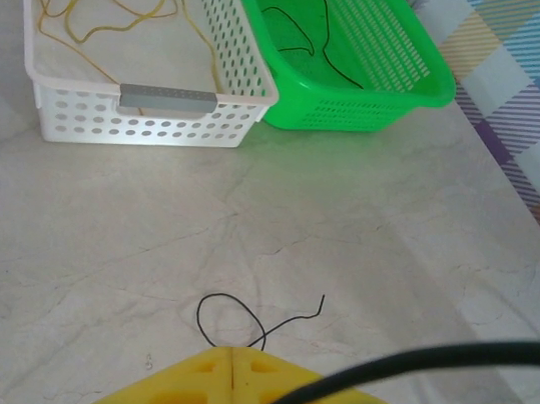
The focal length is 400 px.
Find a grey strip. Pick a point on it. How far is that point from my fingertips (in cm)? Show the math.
Where the fingertips would meet: at (233, 368), depth ≈ 9.3 cm
Grey strip: at (136, 96), depth ≈ 30.1 cm
Ahead = object depth - fingertip depth = 30.1 - 9.3 = 20.8 cm
Right of the fingertips ≈ -7.2 cm
Down from the fingertips ≈ -13.0 cm
Total distance = √(ahead² + right² + down²) = √(20.8² + (-7.2)² + (-13.0)²) = 25.6 cm
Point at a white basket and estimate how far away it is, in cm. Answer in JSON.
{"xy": [160, 56], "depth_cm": 44.7}
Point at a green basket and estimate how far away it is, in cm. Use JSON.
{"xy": [354, 61], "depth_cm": 57.6}
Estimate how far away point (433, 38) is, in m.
0.77
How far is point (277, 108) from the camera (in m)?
0.42
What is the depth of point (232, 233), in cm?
37.1
